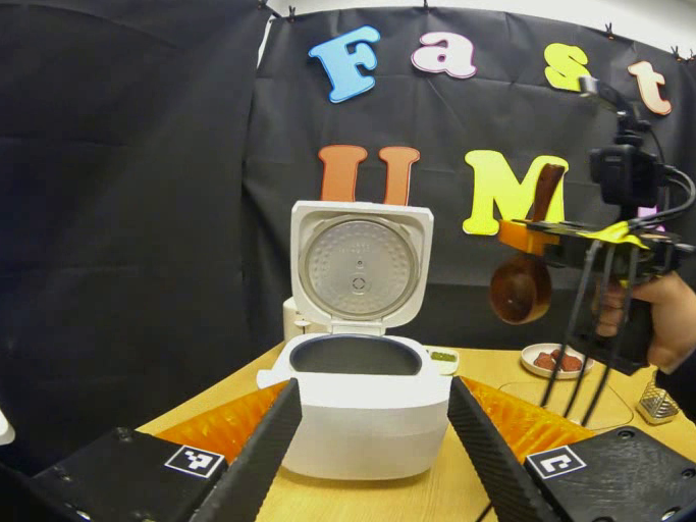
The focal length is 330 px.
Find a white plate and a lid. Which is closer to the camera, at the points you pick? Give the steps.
White plate: at (535, 350), depth ≈ 73.6 cm
Lid: at (359, 243), depth ≈ 51.2 cm
Compare the depths: 51.2 < 73.6
Closer to the camera: lid
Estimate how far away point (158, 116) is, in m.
0.641
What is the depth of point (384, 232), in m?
0.508
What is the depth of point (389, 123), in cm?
95.9
